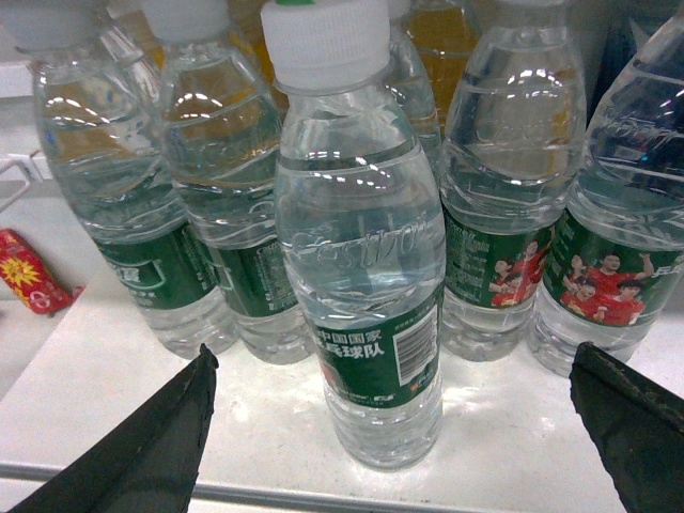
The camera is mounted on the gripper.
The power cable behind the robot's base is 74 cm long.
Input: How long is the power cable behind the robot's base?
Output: 74 cm
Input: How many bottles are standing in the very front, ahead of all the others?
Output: Just one bottle stands in front of the rest.
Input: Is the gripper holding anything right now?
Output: No, the gripper's jaws are open and not holding anything.
Input: What is the distance between the camera and the white shelf at (97, 397)? A rough figure will do.
Output: 0.31 meters
Input: Depth estimate for pixel (262, 281), please. A rough figure will do.
Output: 0.23 meters
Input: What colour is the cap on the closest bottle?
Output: White
